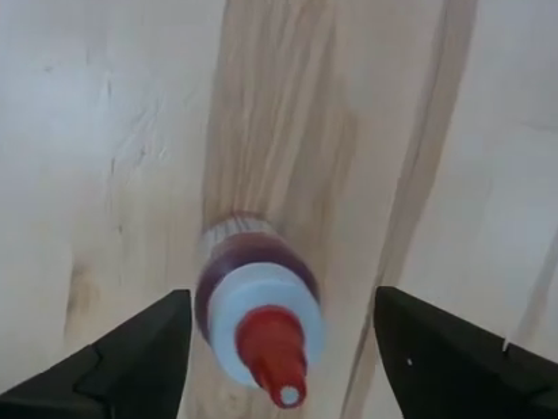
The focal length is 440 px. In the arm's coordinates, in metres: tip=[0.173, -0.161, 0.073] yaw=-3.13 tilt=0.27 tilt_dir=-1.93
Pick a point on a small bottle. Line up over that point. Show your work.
Small bottle: pixel (256, 301)
Where the gripper would land: (288, 307)
Offset right in the picture ≈ -0.009 m
Offset up in the picture ≈ 0.003 m
Picture right, in the arm's axes = (cos(yaw), sin(yaw)) = (cos(-3.13), sin(-3.13)) = (-1.000, -0.012)
Picture up, in the arm's axes = (-sin(yaw), cos(yaw)) = (0.012, -1.000)
Move = offset right · picture right + offset up · picture up = -0.009 · (-1.000, -0.012) + 0.003 · (0.012, -1.000) = (0.009, -0.003) m
Goal = tip + move = (0.173, -0.161) + (0.009, -0.003) = (0.182, -0.164) m
Length of the move = √(0.009² + (-0.003)²) = 0.009 m
Lined up already (within 0.02 m)? 0.009 < 0.02, so yes
